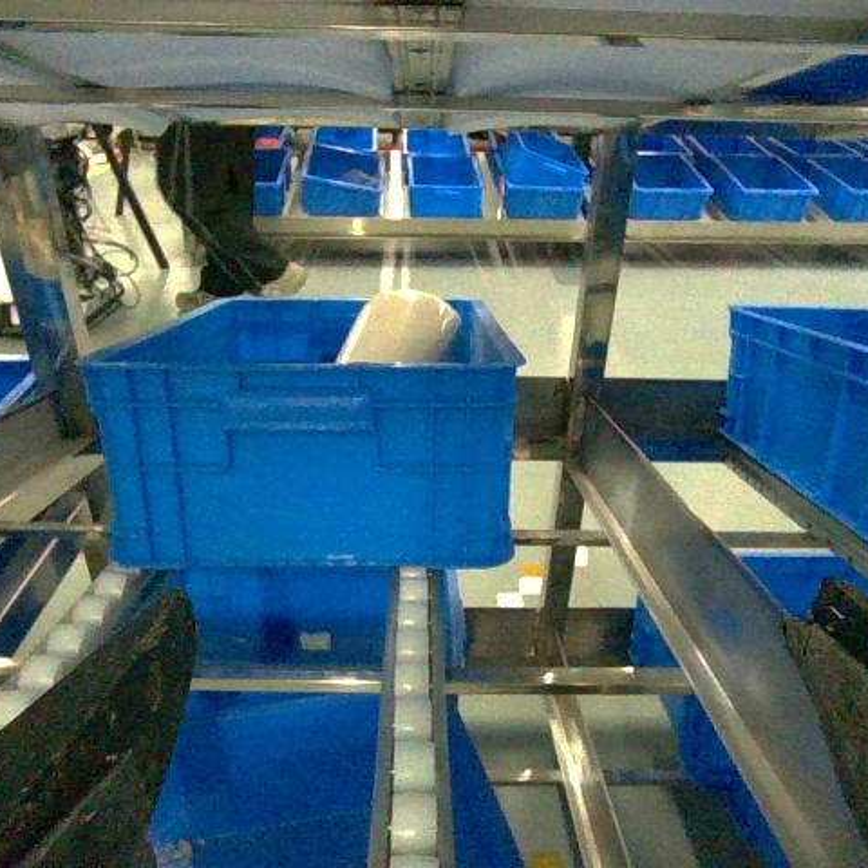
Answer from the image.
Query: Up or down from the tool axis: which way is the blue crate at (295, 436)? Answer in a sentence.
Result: The gripper should go down.
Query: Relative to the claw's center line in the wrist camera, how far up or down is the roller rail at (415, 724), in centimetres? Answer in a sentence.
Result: Go 28.7 centimetres down.
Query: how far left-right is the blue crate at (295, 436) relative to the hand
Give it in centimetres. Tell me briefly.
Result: Something like 10.9 centimetres left.
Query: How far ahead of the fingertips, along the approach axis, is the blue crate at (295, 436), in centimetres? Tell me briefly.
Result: Something like 38.8 centimetres.
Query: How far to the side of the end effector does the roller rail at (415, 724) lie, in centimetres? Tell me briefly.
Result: Just about 2.1 centimetres left.
